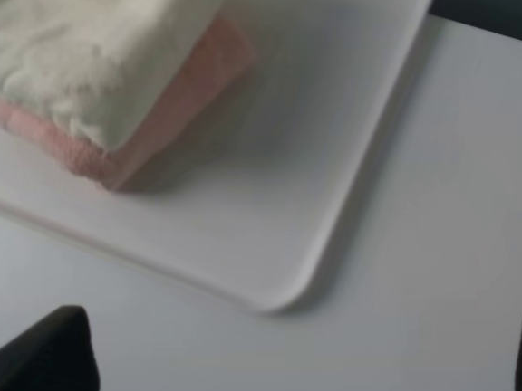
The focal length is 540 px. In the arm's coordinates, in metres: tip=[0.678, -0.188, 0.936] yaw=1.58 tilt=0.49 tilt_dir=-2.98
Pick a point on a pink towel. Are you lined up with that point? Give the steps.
Pink towel: at (224, 54)
Where the gripper would land: (318, 265)
Offset right in the picture ≈ -0.052 m
Offset up in the picture ≈ 0.122 m
Picture right, in the arm's axes = (cos(yaw), sin(yaw)) = (cos(1.58), sin(1.58)) = (-0.009, 1.000)
Picture up, in the arm's axes = (-sin(yaw), cos(yaw)) = (-1.000, -0.009)
Move = offset right · picture right + offset up · picture up = -0.052 · (-0.009, 1.000) + 0.122 · (-1.000, -0.009) = (-0.122, -0.053) m
Goal = tip + move = (0.678, -0.188) + (-0.122, -0.053) = (0.556, -0.241) m
Distance to move = √((-0.122)² + (-0.053)²) = 0.133 m
Lined up (within 0.02 m)? 0.133 ≥ 0.02, so no
